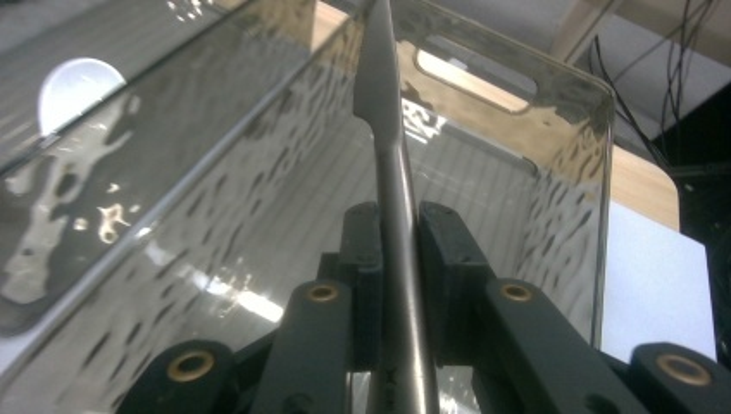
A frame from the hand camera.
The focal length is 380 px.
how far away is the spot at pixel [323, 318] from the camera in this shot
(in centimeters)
6

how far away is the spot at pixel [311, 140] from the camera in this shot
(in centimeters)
24

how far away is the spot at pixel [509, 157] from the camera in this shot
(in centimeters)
28

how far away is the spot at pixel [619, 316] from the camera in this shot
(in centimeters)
23

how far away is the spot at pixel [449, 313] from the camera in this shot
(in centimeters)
8

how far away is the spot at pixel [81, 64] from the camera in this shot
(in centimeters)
21

